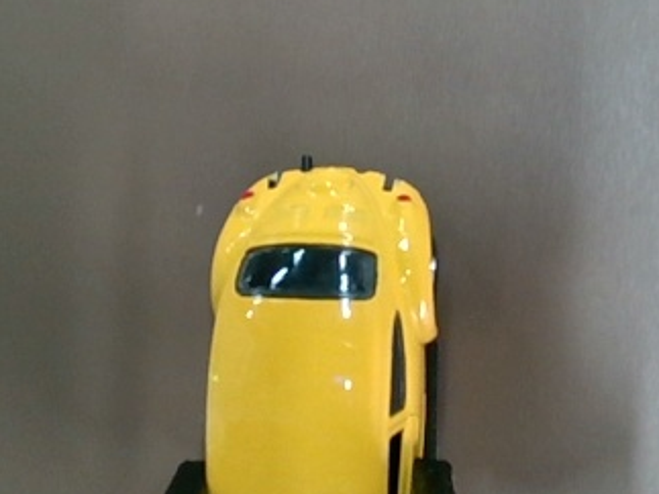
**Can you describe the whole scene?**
A shiny yellow toy car with a rounded, beetle-like body is seen from above on a plain grey-brown surface. It has a dark rear window, dark side windows and small red lights. Dark gripper tips show at the bottom edge, one on each side of the car.

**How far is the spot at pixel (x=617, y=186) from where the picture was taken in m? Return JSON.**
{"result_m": 0.158}

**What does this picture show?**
It shows a yellow toy car from above, between dark gripper tips, against a plain greyish surface.

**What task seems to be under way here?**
Gripping or picking up a toy car

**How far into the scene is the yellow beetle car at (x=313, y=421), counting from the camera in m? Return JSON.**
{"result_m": 0.143}

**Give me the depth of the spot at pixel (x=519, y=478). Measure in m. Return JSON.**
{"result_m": 0.166}

